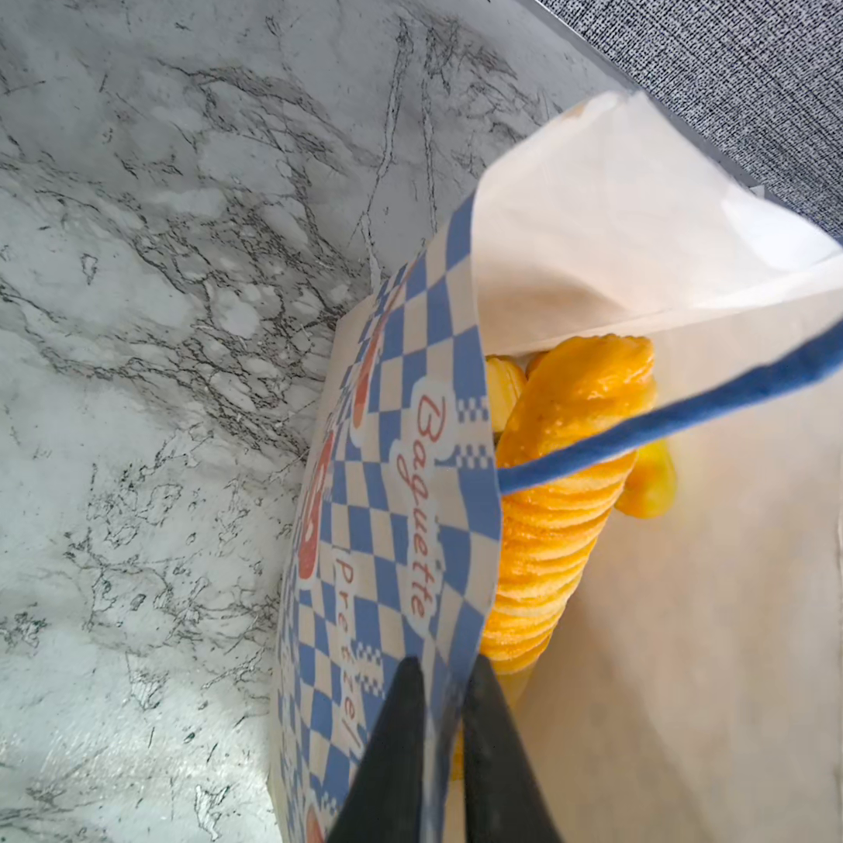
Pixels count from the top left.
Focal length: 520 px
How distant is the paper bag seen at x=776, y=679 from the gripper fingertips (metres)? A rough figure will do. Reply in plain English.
Measured at the fingertips, my distance to the paper bag is 0.18 m.
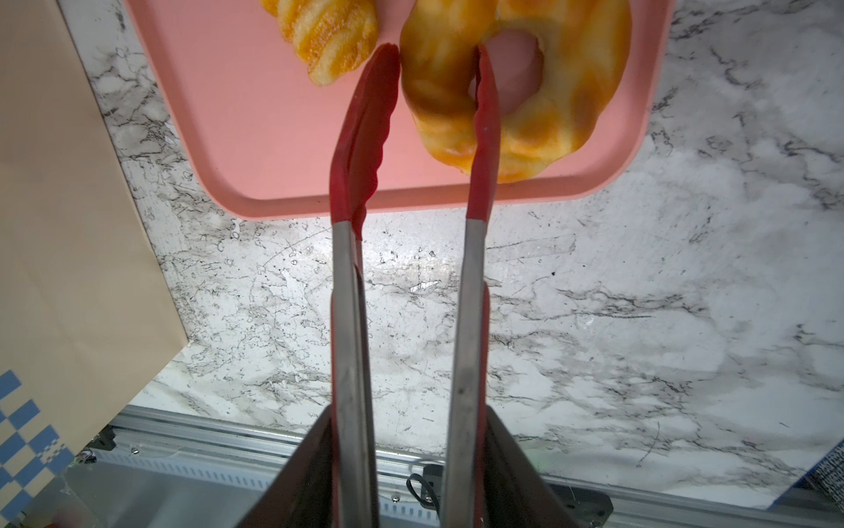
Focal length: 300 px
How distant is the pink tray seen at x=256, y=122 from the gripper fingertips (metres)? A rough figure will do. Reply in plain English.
Measured at the fingertips, my distance to the pink tray is 0.18 m.
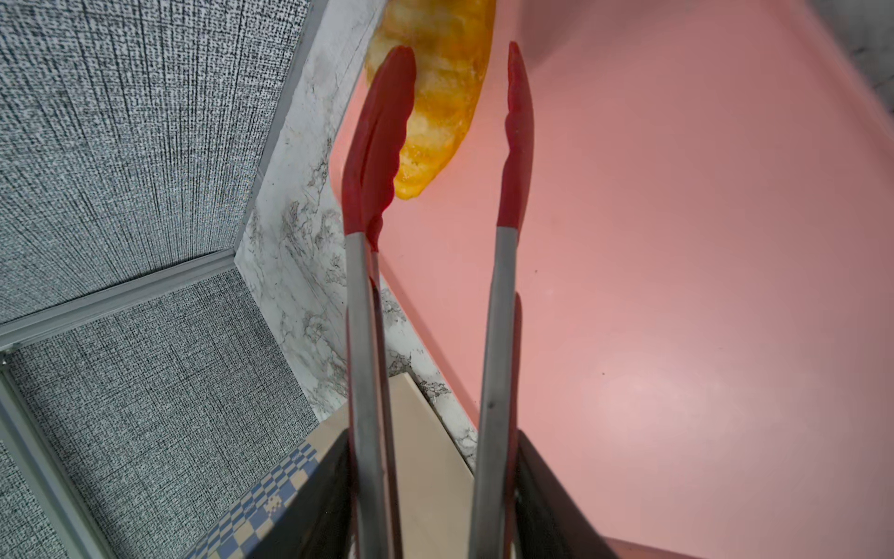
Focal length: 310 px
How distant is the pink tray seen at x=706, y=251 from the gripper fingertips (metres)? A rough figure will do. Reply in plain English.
Measured at the fingertips, my distance to the pink tray is 0.14 m.
